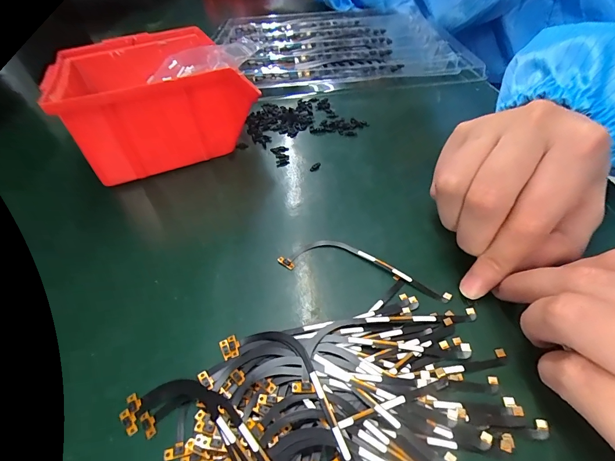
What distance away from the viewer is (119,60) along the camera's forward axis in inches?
11.27

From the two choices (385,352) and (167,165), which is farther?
(167,165)

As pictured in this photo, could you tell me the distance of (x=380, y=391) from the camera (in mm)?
126

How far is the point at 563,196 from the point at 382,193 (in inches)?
3.90

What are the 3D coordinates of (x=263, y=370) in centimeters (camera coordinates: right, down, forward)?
(-1.8, 5.9, 13.7)

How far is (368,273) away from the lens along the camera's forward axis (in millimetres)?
172

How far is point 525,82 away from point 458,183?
0.362 ft

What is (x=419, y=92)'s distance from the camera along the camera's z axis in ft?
1.061

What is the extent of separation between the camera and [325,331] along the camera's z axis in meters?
0.147

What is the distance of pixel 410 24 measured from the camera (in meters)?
0.435

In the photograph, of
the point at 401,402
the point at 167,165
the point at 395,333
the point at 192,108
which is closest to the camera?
the point at 401,402

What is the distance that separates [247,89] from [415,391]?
0.690 feet

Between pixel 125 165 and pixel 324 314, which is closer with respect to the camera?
pixel 324 314

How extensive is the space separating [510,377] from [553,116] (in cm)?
11.0

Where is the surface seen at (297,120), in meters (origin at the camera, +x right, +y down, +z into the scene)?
(-0.009, -0.096, 0.284)

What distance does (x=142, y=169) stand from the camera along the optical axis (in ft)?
0.784

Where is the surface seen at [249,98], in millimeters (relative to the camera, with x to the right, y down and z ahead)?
(-42, -96, 236)

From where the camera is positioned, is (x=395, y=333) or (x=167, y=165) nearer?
(x=395, y=333)

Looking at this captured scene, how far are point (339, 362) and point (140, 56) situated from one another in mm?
308

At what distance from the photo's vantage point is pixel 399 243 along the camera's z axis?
188 millimetres

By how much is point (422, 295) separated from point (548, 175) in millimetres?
74

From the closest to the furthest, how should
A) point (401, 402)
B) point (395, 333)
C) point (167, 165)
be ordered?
1. point (401, 402)
2. point (395, 333)
3. point (167, 165)

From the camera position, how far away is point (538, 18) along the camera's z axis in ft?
1.726
